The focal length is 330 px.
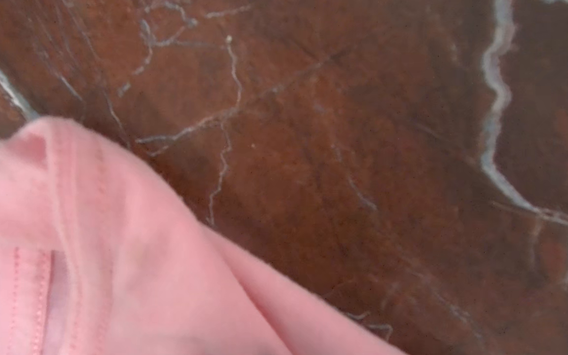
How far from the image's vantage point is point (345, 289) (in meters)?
0.091

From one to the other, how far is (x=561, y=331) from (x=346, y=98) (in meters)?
0.080

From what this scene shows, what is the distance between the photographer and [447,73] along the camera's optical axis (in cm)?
8.7

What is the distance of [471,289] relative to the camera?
93 mm

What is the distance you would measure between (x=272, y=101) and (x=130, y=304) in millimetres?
64

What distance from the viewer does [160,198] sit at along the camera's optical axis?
0.082m

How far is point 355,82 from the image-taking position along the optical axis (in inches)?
3.38

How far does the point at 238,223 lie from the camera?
8.8cm

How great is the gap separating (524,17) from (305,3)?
4.9cm

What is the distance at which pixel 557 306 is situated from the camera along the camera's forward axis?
0.095 meters

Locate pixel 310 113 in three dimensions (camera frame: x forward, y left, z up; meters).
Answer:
(0.086, -0.006, 0.015)

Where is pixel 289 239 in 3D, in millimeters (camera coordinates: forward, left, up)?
(89, -1, -16)

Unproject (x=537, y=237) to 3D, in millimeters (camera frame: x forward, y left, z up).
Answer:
(92, -62, -15)

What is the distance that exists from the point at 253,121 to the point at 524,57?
64 mm

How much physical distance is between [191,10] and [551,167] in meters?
0.094

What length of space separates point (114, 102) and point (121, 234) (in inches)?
1.29

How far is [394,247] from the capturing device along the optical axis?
0.298 feet

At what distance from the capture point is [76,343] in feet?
0.281
